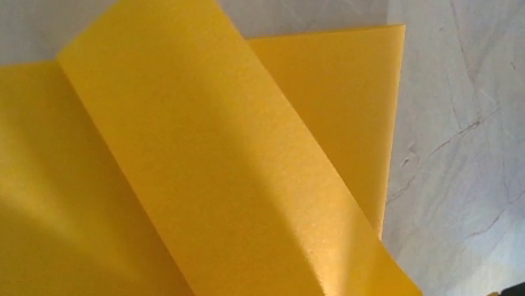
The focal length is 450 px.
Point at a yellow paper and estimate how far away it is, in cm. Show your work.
Position in the image: (272, 243)
Edges: (174, 258), (326, 157)
Apparent span = sqrt((326 - 174)^2 + (258 - 157)^2) = 182 px
Physical span ≈ 3.0 cm
Depth = focal length * physical span / apparent span = 450 * 3.0 / 182 = 7.4 cm
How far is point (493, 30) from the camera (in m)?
0.13
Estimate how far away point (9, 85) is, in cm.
5.4
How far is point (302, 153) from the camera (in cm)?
7.5
